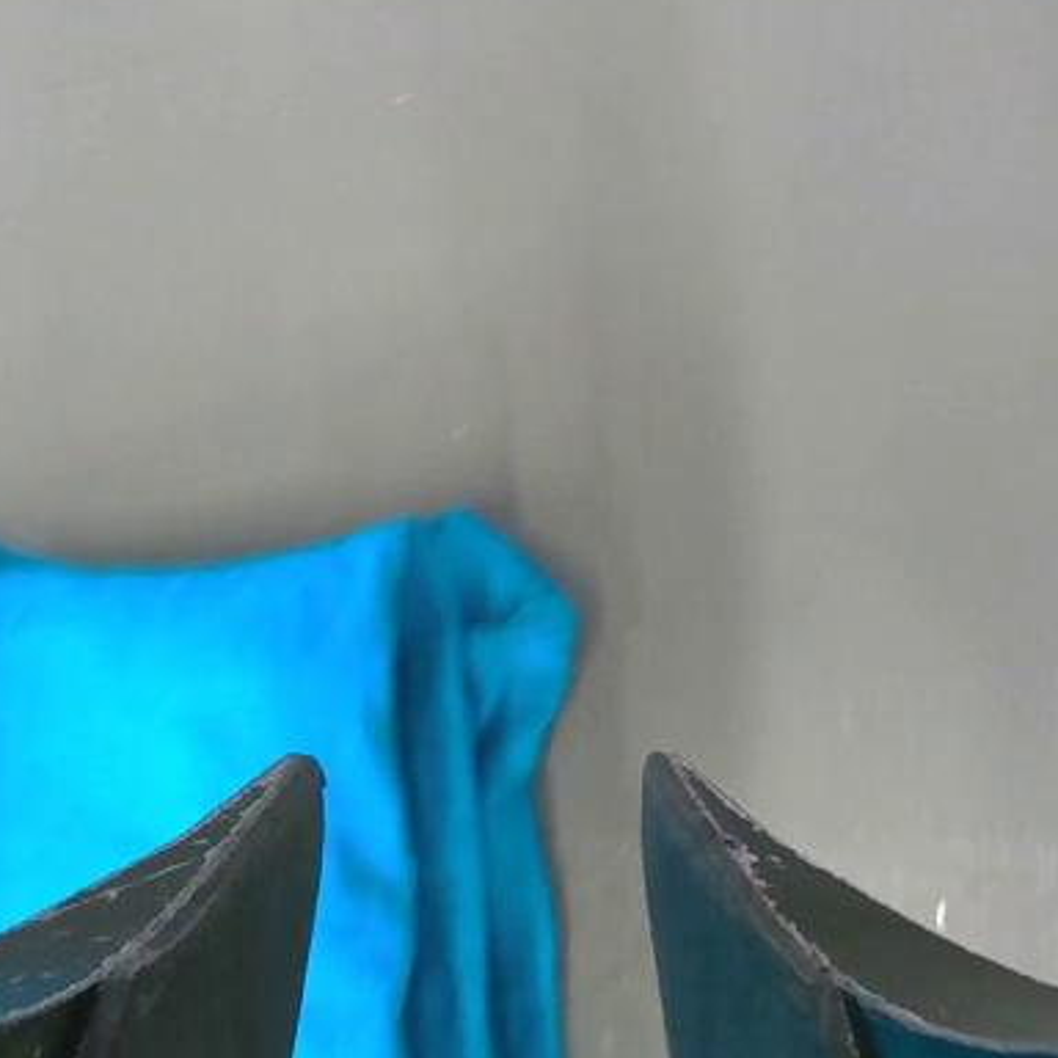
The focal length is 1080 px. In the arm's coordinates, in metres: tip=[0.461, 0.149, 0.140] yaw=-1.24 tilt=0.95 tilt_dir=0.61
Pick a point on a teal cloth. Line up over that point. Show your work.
Teal cloth: at (100, 703)
Where the gripper would land: (660, 728)
Gap right in the picture ≈ -0.126 m
Gap up in the picture ≈ 0.004 m
Picture right, in the arm's axes = (cos(yaw), sin(yaw)) = (cos(-1.24), sin(-1.24)) = (0.325, -0.946)
Picture up, in the arm's axes = (-sin(yaw), cos(yaw)) = (0.946, 0.325)
Move = gap right × picture right + gap up × picture up = -0.126 × (0.325, -0.946) + 0.004 × (0.946, 0.325) = (-0.037, 0.120) m
Target = tip + move = (0.461, 0.149) + (-0.037, 0.120) = (0.424, 0.269) m
Length of the move = √((-0.037)² + 0.120²) = 0.126 m
Lined up before moving (within 0.02 m)? 0.126 ≥ 0.02, so no
